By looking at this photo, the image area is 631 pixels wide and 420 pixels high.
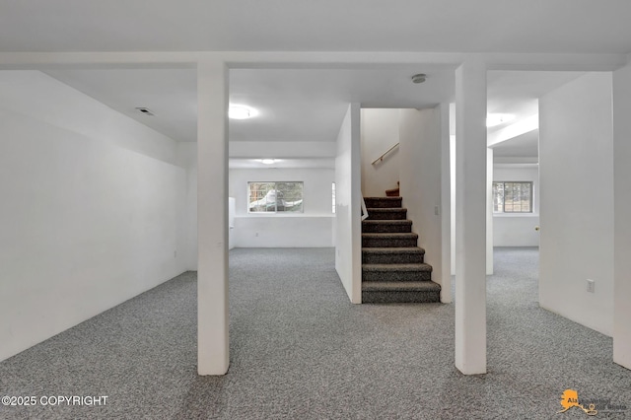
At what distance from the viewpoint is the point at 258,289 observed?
13.6 feet

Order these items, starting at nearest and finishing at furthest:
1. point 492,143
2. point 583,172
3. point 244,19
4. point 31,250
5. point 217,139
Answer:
point 244,19 < point 217,139 < point 31,250 < point 583,172 < point 492,143

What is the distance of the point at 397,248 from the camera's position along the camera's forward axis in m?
4.12

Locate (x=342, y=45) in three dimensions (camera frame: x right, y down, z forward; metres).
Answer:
(0.17, -1.05, 1.95)

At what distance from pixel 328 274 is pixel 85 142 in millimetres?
3658

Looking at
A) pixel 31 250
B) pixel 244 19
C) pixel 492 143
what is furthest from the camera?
pixel 492 143

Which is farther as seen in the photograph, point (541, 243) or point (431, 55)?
point (541, 243)

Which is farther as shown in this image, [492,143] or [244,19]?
[492,143]

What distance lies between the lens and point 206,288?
2.01 m

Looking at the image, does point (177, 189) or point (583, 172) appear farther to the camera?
point (177, 189)

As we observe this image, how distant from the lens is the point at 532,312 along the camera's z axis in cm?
318

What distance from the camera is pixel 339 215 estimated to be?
182 inches

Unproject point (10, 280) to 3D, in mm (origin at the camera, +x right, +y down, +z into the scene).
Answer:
(-2285, 528, 2271)

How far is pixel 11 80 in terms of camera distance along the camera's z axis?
92.8 inches

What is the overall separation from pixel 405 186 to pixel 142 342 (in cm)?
393

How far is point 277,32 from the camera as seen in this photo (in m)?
1.80

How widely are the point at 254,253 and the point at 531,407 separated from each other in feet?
20.9

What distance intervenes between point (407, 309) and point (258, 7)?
9.93ft

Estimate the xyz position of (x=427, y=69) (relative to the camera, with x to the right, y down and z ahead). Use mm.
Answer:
(792, -995, 2148)

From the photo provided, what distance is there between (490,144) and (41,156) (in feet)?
18.7

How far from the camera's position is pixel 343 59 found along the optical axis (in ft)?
6.66

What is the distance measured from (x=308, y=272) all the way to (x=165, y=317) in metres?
2.56

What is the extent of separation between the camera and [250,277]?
16.0ft
